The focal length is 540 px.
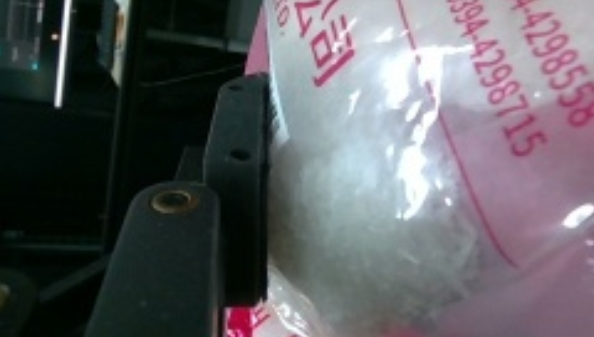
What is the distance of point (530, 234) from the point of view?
0.207ft

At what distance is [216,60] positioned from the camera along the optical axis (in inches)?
70.56

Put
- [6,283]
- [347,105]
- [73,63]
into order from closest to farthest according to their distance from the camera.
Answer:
[6,283] < [347,105] < [73,63]

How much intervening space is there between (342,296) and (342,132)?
0.079ft

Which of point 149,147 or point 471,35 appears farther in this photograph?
point 149,147

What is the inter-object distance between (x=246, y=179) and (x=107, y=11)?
64.75 inches

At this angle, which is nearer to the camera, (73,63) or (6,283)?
(6,283)

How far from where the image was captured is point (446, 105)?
7.2 cm

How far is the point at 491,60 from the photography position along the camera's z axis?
0.231 ft

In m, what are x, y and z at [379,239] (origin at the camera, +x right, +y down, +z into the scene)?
(0.011, 0.010, 0.075)

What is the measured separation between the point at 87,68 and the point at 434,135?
6.039 ft

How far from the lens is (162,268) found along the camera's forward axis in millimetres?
62

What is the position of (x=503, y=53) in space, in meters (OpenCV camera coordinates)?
(0.027, -0.015, 0.070)

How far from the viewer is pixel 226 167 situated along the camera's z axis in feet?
0.280

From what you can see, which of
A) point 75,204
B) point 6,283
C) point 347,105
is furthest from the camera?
point 75,204

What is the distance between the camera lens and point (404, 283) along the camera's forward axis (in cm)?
7.3

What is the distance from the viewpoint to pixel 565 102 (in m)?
0.065

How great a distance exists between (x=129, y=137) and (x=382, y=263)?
120.0 cm

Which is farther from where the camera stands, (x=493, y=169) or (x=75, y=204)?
(x=75, y=204)

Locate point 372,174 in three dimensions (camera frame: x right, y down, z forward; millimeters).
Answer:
(11, 1, 77)

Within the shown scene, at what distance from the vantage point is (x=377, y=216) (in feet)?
0.247

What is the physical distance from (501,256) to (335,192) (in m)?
0.025

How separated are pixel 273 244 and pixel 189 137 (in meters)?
1.724
